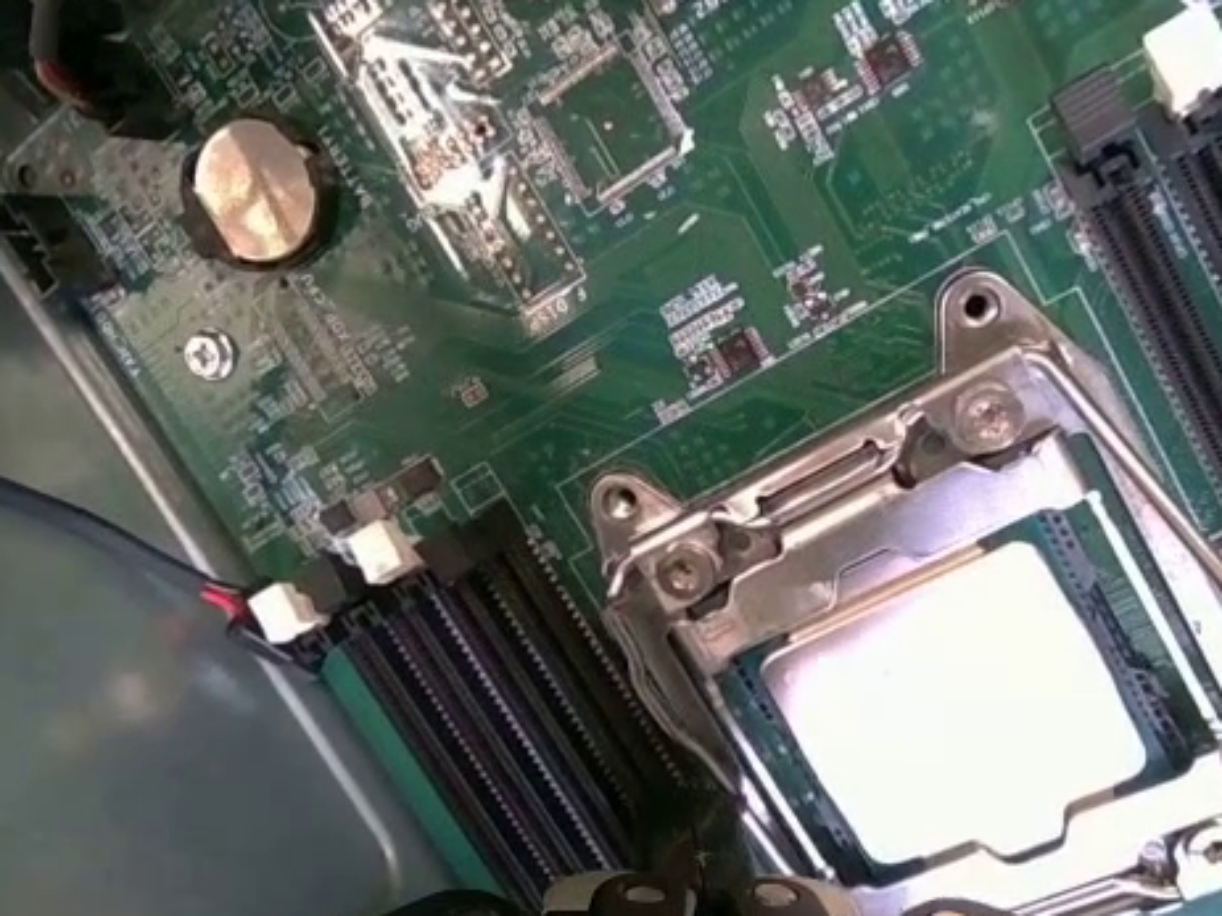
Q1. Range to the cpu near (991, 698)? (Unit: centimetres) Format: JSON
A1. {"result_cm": 14.3}

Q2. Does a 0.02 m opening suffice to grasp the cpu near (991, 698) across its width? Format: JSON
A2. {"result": false}

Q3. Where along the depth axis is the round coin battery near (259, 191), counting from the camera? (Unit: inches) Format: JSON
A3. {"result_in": 5.9}

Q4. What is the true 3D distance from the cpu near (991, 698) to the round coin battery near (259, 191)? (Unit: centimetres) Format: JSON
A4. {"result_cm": 12.7}

